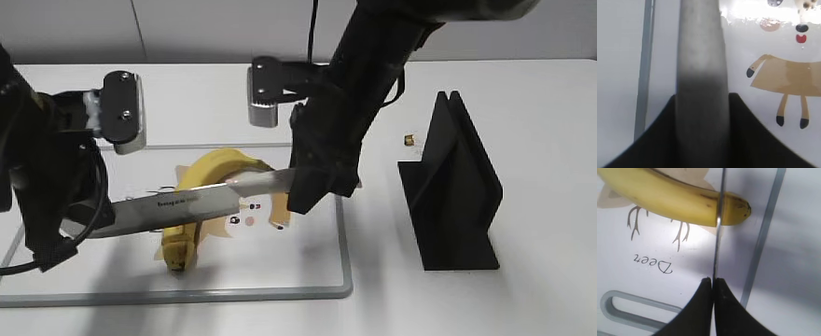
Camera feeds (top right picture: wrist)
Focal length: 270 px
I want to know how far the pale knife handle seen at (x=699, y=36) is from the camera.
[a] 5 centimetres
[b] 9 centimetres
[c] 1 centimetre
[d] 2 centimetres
[b] 9 centimetres
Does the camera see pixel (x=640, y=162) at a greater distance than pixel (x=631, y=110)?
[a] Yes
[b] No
[b] No
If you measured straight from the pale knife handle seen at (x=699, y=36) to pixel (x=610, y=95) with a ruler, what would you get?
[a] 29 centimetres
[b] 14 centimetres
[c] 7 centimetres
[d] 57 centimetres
[b] 14 centimetres
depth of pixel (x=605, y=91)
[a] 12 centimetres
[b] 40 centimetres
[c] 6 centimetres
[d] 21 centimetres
[d] 21 centimetres
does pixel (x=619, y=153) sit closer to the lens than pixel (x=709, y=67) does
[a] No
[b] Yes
[a] No
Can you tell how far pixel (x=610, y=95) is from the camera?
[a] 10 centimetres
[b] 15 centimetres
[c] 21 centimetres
[c] 21 centimetres
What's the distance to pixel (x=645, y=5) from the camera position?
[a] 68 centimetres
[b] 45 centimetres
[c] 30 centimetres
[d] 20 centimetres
[d] 20 centimetres
